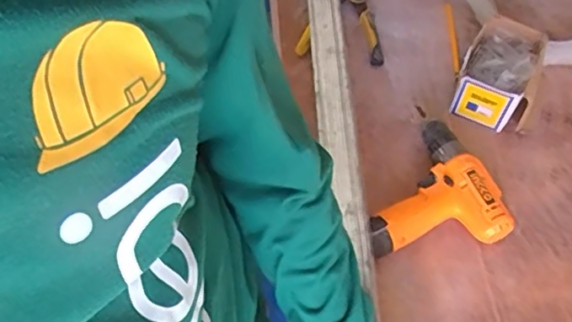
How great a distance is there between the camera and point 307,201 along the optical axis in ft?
1.586

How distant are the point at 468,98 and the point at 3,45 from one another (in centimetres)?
70.9

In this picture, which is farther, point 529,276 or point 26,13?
point 529,276

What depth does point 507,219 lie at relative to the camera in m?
0.718

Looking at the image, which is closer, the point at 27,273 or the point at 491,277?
the point at 27,273

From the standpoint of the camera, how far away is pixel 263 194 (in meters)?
0.479

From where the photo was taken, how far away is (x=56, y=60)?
221 millimetres

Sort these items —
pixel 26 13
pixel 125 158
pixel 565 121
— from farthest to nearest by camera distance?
pixel 565 121
pixel 125 158
pixel 26 13

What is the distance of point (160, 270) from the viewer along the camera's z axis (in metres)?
0.318

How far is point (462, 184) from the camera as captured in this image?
749 millimetres

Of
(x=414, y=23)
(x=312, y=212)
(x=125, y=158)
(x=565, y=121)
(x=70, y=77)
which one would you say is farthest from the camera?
(x=414, y=23)

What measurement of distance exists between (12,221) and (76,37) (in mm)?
71

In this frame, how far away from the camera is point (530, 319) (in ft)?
2.287

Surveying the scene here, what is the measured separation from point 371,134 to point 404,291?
9.10 inches

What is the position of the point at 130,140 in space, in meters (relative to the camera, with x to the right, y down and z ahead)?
(-0.064, -0.009, 0.251)

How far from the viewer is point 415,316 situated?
0.705m

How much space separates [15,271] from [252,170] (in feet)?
0.756

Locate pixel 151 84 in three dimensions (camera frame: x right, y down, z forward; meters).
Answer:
(-0.057, -0.032, 0.256)

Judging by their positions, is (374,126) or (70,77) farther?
(374,126)

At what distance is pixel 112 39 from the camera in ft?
0.765

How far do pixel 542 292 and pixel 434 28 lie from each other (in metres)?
0.448

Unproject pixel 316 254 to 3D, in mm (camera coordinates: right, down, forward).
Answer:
(27, 81, 510)

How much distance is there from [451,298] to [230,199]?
0.359 m
